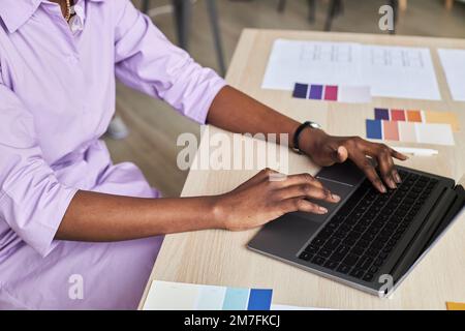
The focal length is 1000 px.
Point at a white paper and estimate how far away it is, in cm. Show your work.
Position in the image: (352, 68)
Edges: (270, 60), (435, 74)
Apparent span = sqrt((435 - 270)^2 + (74 - 60)^2) = 166 px
Physical span ≈ 37.9 cm
Distance = focal length * physical span / apparent span = 1000 * 37.9 / 166 = 228.3 cm
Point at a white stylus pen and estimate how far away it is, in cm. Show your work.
Position in the image: (416, 151)
Edges: (393, 147), (438, 153)
Apparent span = sqrt((438 - 393)^2 + (153 - 147)^2) = 45 px
Physical span ≈ 8.9 cm
Distance = focal length * physical span / apparent span = 1000 * 8.9 / 45 = 197.8 cm
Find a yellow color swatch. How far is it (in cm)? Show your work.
Position in the image: (442, 119)
Edges: (424, 113), (459, 123)
Apparent span = sqrt((459 - 424)^2 + (123 - 113)^2) = 36 px
Physical span ≈ 7.6 cm
Distance = focal length * physical span / apparent span = 1000 * 7.6 / 36 = 211.1 cm
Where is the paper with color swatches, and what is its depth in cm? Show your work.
Position in the image: (205, 297)
Edges: (147, 296), (271, 299)
Apparent span = sqrt((271 - 147)^2 + (299 - 296)^2) = 124 px
Physical span ≈ 20.1 cm
Distance = focal length * physical span / apparent span = 1000 * 20.1 / 124 = 162.1 cm
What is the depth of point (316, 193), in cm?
174.5
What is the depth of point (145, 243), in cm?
195.6
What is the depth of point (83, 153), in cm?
207.4
